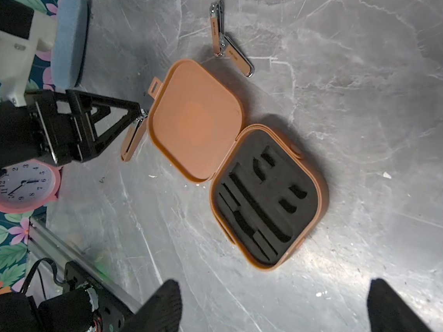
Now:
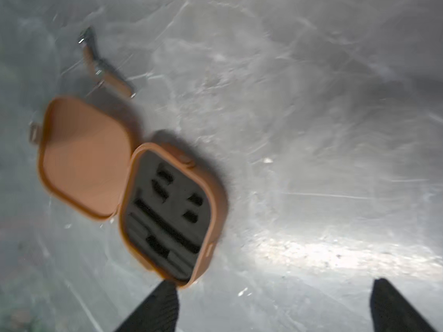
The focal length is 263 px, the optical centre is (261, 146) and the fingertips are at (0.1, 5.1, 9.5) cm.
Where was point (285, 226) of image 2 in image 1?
[390, 245]
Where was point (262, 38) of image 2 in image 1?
[414, 51]
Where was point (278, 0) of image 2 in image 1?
out of view
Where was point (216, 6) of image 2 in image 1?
[368, 8]
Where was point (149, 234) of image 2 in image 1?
[237, 208]
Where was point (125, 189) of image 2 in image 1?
[226, 161]
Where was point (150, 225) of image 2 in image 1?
[241, 201]
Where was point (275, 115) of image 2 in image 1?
[409, 133]
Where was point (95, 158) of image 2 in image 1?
[201, 123]
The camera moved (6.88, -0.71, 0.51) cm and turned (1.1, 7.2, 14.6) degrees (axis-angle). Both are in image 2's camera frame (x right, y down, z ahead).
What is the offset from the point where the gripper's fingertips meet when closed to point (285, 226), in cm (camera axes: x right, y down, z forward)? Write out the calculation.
Same point in image 1: (390, 245)
Lens distortion: small
With the camera's turn undone = (390, 245) rotated by (-1.1, -7.2, -14.6) degrees = (372, 215)
Shift in x = 372 - 285 = 87 px
Pixels from centre = 372 - 261 = 111 px
Depth = (focal length × move right - pixels from centre × move ahead) / shift = (263 × 6.88 - 111 × 0.51) / 87 = (1809.44 - 56.61) / 87 = 1752.83 / 87 = 20.1 cm
Right of the camera ≈ 1.9 cm
Down from the camera ≈ 5.7 cm
Offset = (right, down, depth) - fingertips = (1.9, 5.7, 20.1) - (0.1, 5.1, 9.5) = (1.8, 0.6, 10.6) cm
Between the fingers? no
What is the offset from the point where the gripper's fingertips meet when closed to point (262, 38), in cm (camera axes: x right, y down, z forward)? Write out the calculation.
Same point in image 1: (414, 51)
Lens distortion: small
With the camera's turn undone = (414, 51) rotated by (-1.1, -7.2, -14.6) degrees = (346, 33)
Shift in x = 346 - 262 = 84 px
Pixels from centre = 346 - 261 = 85 px
Depth = (focal length × move right - pixels from centre × move ahead) / shift = (263 × 6.88 - 85 × 0.51) / 84 = (1809.44 - 43.35) / 84 = 1766.09 / 84 = 21.0 cm
Right of the camera ≈ 0.1 cm
Down from the camera ≈ -8.1 cm
Offset = (right, down, depth) - fingertips = (0.1, -8.1, 21.0) - (0.1, 5.1, 9.5) = (0.0, -13.2, 11.5) cm
Between the fingers? no
